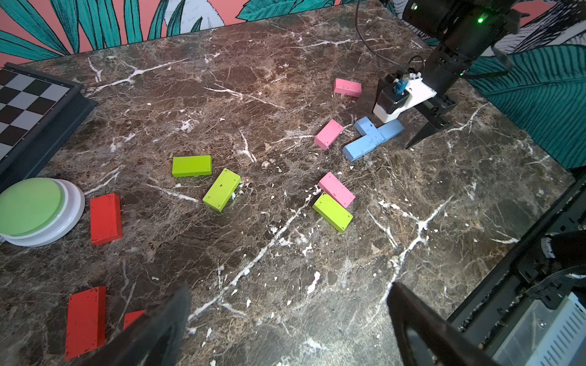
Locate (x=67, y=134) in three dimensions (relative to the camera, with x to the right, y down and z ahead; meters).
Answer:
(-0.362, -0.067, 0.336)

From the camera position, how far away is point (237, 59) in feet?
1.547

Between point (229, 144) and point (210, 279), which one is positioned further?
point (229, 144)

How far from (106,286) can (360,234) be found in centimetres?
36.2

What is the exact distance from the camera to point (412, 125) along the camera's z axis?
1.511ft

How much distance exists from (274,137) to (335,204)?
166 mm

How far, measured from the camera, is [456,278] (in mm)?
328

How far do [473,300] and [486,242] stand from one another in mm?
108

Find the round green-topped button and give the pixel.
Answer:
(30, 207)

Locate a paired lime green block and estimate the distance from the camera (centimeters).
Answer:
(333, 211), 33.0 centimeters

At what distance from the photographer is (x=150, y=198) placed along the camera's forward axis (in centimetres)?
31.4

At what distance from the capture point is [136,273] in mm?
272

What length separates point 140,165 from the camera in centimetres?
33.3

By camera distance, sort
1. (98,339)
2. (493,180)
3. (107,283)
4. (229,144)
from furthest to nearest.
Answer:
(493,180) > (229,144) > (107,283) > (98,339)

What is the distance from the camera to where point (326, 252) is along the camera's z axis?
31.7cm

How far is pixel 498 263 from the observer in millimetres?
349

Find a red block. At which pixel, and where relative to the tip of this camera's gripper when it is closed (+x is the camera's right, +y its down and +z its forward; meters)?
[106,218], offset (-0.249, 0.003, 0.185)

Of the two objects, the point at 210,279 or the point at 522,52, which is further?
the point at 522,52

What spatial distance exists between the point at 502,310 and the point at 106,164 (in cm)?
65.6

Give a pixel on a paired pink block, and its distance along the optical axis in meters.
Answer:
[336, 189], 0.349 meters

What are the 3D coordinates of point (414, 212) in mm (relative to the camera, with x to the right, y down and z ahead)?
(228, 58, 368)
